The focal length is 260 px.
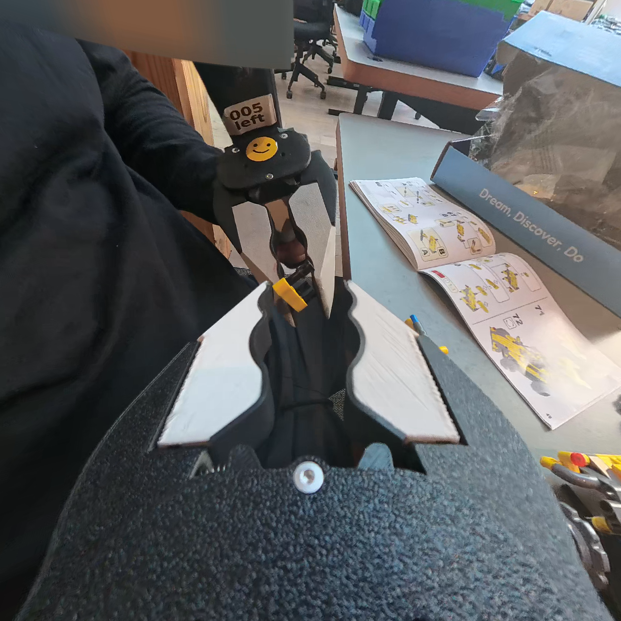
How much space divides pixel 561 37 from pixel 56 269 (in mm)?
502

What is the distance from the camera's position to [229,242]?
1114 mm

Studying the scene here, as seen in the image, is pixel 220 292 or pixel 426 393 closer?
pixel 426 393

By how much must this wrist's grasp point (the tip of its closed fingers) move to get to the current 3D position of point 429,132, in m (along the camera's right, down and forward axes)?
(0.262, -0.377, 0.420)

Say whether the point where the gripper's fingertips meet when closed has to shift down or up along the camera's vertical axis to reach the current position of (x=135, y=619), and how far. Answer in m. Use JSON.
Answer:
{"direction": "down", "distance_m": 0.057}

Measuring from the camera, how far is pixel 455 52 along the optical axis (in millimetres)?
585

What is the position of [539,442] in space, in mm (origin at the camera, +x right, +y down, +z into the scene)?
(178, 103, 203)

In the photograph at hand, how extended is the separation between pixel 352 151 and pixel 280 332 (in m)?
0.362

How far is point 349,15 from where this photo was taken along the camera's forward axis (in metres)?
0.998

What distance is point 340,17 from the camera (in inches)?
36.47

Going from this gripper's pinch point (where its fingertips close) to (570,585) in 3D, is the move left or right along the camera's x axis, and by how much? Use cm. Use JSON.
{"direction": "right", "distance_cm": 4.2}

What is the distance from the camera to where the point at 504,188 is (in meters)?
0.349

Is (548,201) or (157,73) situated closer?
(548,201)

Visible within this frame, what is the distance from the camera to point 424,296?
279 millimetres

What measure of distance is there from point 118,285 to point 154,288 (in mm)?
19

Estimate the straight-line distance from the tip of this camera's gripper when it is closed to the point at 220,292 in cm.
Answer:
10.1

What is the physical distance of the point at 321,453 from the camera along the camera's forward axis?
271mm

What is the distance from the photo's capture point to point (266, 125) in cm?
20.9

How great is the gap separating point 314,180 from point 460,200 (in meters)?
0.317

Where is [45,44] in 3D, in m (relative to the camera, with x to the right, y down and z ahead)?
(-0.160, -0.161, 0.157)

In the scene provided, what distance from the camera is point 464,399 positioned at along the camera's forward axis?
0.238ft

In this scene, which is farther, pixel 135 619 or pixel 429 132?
pixel 429 132

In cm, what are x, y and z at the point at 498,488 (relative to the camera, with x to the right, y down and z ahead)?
(3.9, 3.7, 5.4)

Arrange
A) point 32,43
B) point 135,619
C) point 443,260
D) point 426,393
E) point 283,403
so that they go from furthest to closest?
point 443,260 > point 283,403 > point 32,43 > point 426,393 > point 135,619

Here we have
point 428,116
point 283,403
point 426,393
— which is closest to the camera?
point 426,393

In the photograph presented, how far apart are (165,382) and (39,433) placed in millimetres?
84
